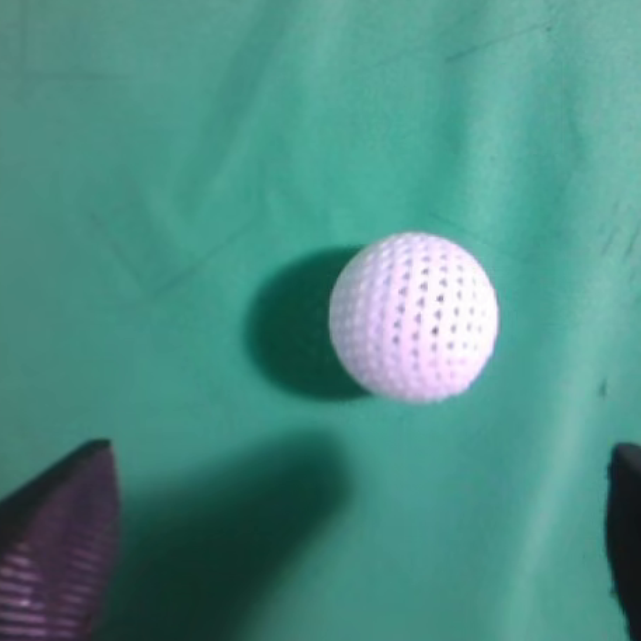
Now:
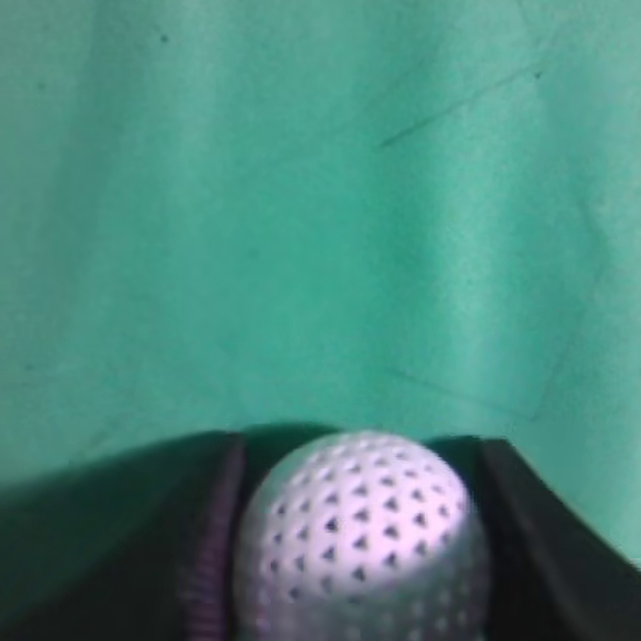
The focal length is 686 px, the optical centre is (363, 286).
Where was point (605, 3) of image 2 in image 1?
out of view
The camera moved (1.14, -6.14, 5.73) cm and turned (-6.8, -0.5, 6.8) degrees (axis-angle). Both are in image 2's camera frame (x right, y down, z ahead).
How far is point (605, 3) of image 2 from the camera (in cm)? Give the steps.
Same point in image 1: out of view, so can't triangulate
Depth by eye ≈ 12.3 cm
